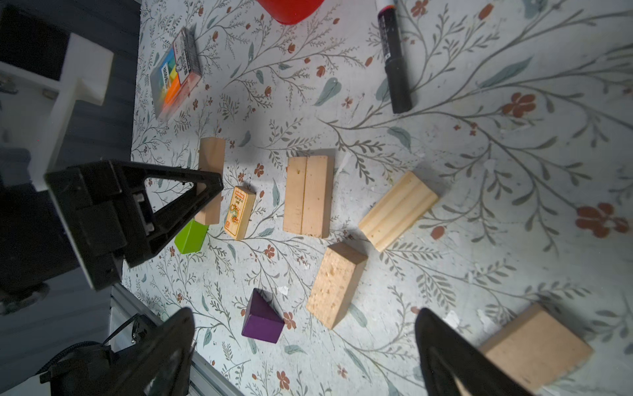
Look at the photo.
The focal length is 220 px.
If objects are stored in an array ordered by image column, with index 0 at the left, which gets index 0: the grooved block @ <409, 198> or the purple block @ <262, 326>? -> the purple block
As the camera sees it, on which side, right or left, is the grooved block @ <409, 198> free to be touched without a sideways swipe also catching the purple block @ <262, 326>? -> right
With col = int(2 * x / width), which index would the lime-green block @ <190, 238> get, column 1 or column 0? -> column 0
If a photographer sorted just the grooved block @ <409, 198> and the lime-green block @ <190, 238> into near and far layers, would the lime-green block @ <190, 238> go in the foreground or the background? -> the background
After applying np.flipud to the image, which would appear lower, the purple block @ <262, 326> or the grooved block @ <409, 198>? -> the grooved block
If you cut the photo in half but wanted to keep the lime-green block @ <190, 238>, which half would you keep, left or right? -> left
